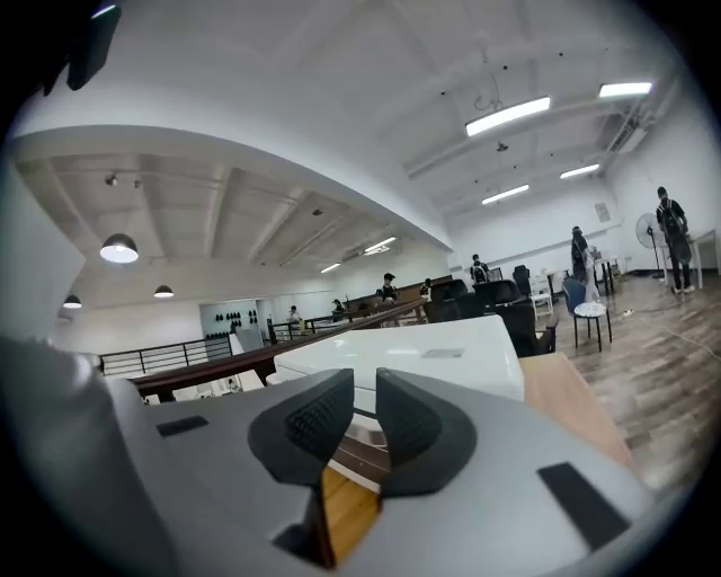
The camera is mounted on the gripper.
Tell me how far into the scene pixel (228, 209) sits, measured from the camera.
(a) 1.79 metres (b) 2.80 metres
b
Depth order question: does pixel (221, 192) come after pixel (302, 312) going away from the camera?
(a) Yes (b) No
b
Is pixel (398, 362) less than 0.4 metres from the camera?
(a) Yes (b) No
a
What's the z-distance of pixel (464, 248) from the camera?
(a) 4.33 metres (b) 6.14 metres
a
